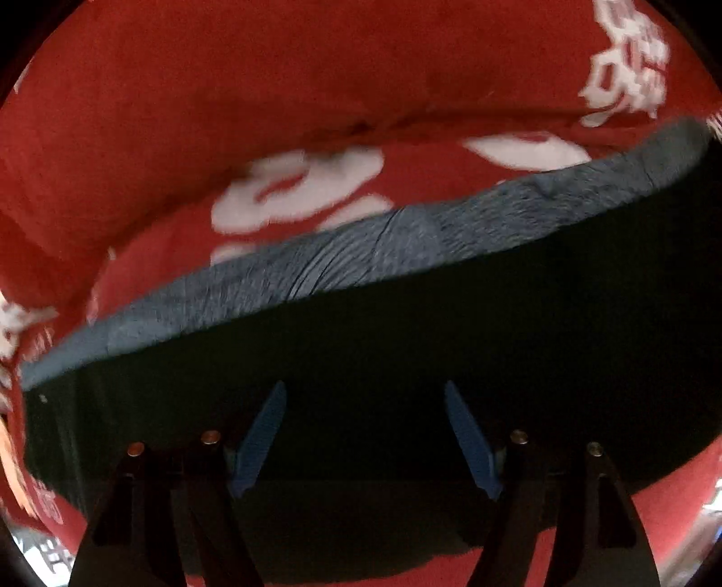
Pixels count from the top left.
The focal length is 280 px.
> If I'm looking through this camera, how far away is the red blanket located at (225,91)? (in inches)
3.7
> From the camera's viewpoint, is the blue patterned waistband located at (361,258) closer in than the surface at (254,422)?
No.
> Report the point-to-point distance between the surface at (284,372) and the dark pants located at (406,352). (in inches)
2.1
> camera to the dark pants located at (406,352) distance pls
(in inches)
4.4
> Between the blue patterned waistband located at (361,258) and the red blanket located at (225,91), what's the distance? (in inches)
4.4
